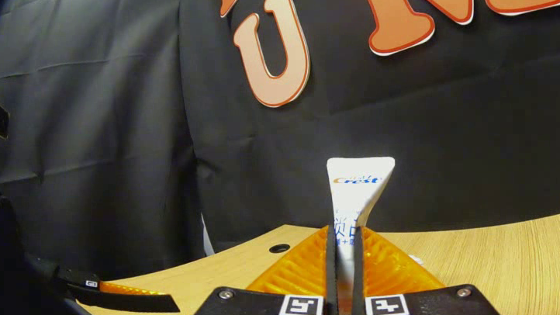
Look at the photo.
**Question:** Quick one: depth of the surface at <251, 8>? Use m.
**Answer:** 0.553 meters

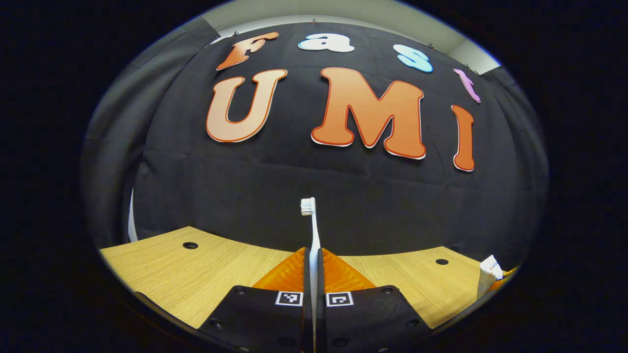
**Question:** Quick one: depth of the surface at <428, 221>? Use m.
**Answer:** 0.441 meters

